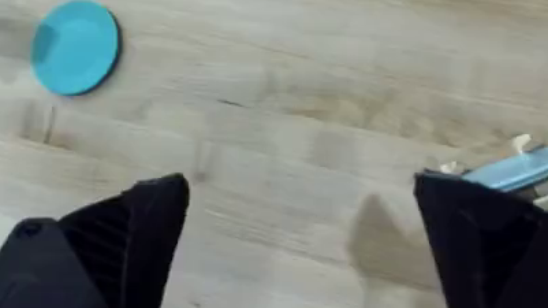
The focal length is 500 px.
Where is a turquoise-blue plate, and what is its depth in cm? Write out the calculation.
Location: (75, 45)
Edges: (41, 82), (109, 13)
Span in the image = sqrt((109 - 41)^2 + (82 - 13)^2) = 97 px
Physical span ≈ 11.6 cm
Depth = focal length * physical span / span in the image = 500 * 11.6 / 97 = 59.8 cm
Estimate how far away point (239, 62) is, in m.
0.540
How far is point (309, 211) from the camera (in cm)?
49.8
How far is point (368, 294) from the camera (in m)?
0.473
